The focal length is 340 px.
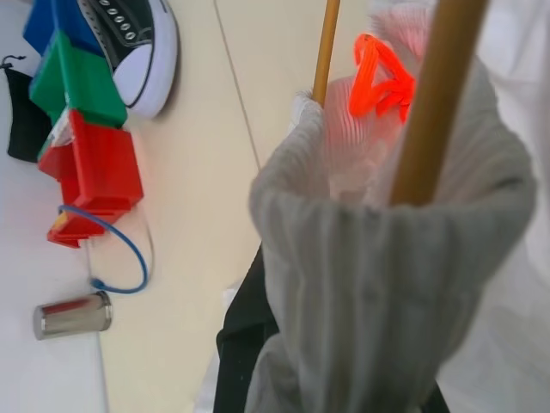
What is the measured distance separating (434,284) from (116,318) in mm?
491

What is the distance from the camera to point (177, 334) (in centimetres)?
37.0

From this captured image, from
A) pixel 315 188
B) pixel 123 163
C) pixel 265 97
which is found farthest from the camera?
pixel 123 163

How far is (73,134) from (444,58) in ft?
1.324

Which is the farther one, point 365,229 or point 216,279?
point 216,279

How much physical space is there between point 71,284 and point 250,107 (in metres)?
0.404

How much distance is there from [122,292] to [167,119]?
24.2cm

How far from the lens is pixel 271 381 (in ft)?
0.238

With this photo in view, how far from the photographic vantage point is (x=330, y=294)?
7.9cm

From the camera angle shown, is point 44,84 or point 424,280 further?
point 44,84

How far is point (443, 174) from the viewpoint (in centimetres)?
10.1

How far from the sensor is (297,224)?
8.5 cm

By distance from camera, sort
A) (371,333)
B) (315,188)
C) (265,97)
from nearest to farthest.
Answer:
1. (371,333)
2. (315,188)
3. (265,97)

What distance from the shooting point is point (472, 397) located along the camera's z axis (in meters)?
0.178

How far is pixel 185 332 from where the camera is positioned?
0.360m

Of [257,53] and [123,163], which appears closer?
[257,53]

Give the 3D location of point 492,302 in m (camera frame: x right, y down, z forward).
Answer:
(0.111, 0.048, 0.170)

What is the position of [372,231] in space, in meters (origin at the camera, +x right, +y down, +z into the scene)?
(0.023, 0.005, 0.079)

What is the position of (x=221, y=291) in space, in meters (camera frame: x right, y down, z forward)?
(-0.051, 0.080, 0.322)

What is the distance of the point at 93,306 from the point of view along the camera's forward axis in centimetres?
47.6

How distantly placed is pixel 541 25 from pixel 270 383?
0.189 metres

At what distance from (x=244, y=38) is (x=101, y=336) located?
0.463 metres

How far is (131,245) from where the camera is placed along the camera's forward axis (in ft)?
1.236
